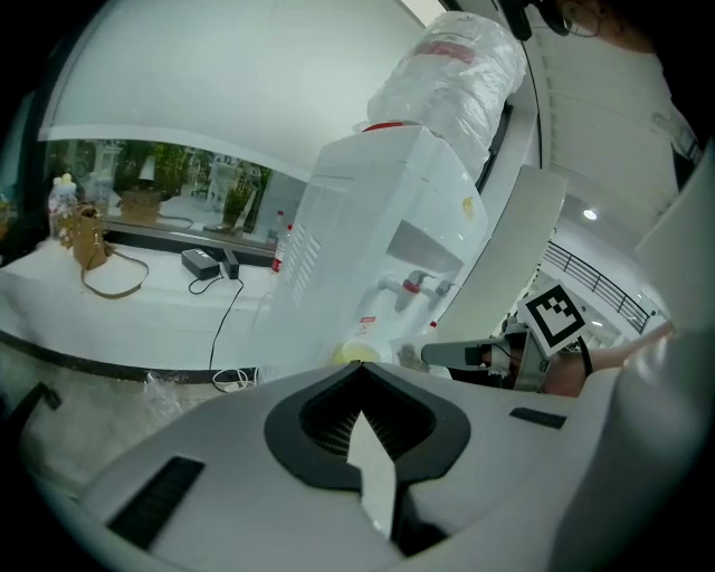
How far is the cup at x=359, y=353 from where the picture was taken? No need to be exact.
Answer: 28 cm
Need depth of the spot at pixel x=259, y=193 from the camera. No need to be exact.
Answer: 67 cm
how far is the cup at x=359, y=353 from the spot at pixel x=422, y=232 in real life
No need to be exact.
Answer: 22 cm
